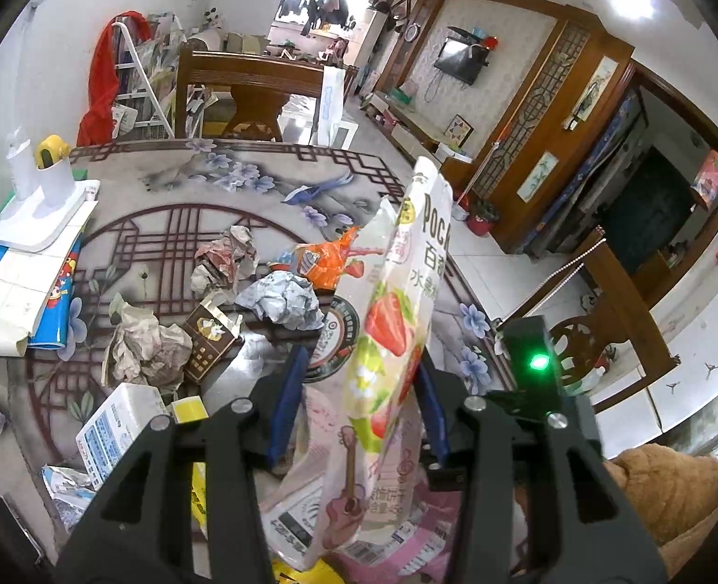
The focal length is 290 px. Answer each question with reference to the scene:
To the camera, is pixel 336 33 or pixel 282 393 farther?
pixel 336 33

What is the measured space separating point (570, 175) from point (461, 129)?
1249 millimetres

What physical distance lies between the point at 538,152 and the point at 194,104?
248.2 cm

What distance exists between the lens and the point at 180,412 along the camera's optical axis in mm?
176

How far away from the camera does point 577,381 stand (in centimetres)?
52.8

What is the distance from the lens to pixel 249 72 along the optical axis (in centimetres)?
44.5

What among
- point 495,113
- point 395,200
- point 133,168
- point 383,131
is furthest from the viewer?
point 383,131

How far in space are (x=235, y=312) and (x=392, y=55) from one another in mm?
4519

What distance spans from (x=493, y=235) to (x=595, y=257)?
200.8 centimetres

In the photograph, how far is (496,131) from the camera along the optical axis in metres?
2.091

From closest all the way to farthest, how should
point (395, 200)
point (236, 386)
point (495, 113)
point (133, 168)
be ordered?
point (236, 386), point (133, 168), point (395, 200), point (495, 113)

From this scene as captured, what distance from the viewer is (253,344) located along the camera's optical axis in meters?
0.286

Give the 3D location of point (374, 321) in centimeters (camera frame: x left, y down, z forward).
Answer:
(-0.5, 1.0, 9.7)

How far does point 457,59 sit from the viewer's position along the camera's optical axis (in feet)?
7.515

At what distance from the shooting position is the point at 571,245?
2818mm

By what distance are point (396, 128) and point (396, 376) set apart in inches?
132.55

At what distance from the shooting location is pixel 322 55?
3823 mm

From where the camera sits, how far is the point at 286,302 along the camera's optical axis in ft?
0.920

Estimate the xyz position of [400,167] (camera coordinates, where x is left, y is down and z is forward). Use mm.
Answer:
(-406, -1222, 2612)

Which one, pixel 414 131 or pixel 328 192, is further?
pixel 414 131

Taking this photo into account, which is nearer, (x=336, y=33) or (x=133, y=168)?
(x=133, y=168)

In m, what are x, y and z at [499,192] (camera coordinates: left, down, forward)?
(-1.266, -0.877, 2.242)

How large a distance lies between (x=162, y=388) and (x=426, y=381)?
0.225 m
